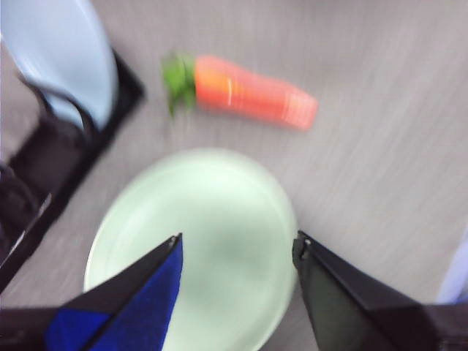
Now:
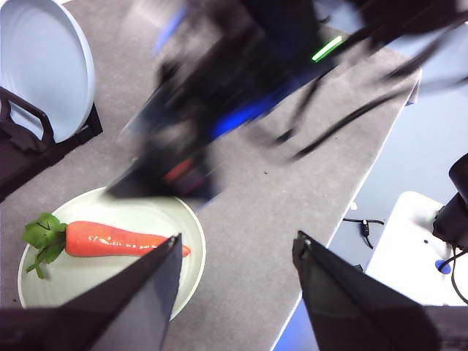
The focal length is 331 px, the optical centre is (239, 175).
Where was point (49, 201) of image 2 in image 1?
[111, 193]
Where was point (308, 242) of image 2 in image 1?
on the gripper
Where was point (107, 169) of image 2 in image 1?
[161, 142]
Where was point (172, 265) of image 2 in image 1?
on the gripper
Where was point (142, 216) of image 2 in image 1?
[208, 194]
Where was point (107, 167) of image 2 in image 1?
[159, 141]
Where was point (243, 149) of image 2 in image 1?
[321, 69]
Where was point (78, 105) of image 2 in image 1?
[102, 76]
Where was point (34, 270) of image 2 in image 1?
hidden
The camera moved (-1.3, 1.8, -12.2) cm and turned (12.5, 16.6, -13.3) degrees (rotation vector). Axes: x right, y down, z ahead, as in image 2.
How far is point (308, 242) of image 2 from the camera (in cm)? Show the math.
Match in image 1: it moves with the camera, so can't triangulate
Depth ≈ 11.7 cm
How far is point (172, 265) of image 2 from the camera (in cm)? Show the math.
Match in image 1: it moves with the camera, so can't triangulate
Depth ≈ 11.5 cm
